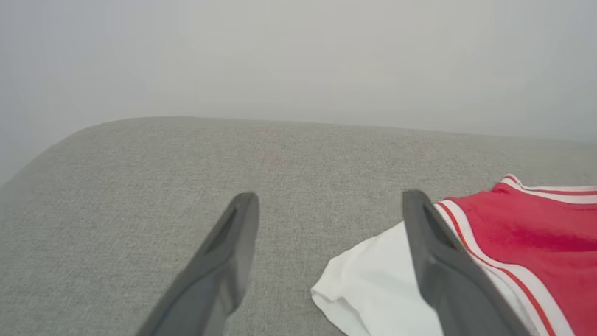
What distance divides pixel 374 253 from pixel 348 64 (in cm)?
39.5

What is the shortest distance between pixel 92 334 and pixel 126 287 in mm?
32

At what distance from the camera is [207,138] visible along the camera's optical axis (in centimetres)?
40.5

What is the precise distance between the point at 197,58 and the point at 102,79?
172mm

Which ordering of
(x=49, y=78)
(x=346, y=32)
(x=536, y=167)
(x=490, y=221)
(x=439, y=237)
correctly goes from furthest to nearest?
(x=49, y=78) > (x=346, y=32) > (x=536, y=167) > (x=490, y=221) > (x=439, y=237)

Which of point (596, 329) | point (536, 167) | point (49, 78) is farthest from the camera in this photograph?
point (49, 78)

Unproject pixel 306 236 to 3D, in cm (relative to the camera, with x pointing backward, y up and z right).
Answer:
(-27.3, -5.0, 0.7)

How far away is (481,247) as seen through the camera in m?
0.242

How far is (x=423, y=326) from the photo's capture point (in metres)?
0.207

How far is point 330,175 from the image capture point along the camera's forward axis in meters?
0.334

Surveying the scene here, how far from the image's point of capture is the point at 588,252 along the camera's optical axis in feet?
0.748

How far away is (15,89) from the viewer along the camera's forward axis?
645mm

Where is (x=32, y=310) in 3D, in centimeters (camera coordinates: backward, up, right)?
(-23.9, -8.7, -16.3)

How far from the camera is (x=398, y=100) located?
1.950 ft

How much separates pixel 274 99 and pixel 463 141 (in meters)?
0.329

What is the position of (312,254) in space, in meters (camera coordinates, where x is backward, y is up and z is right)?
(-0.259, -0.060, 0.010)

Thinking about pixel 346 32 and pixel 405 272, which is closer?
pixel 405 272

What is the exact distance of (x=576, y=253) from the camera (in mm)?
226

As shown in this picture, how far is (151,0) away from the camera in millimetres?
531

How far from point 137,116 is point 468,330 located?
2.219 ft

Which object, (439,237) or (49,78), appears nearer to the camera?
(439,237)

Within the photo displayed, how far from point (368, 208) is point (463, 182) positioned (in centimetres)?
9.7

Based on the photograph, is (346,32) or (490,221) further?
(346,32)
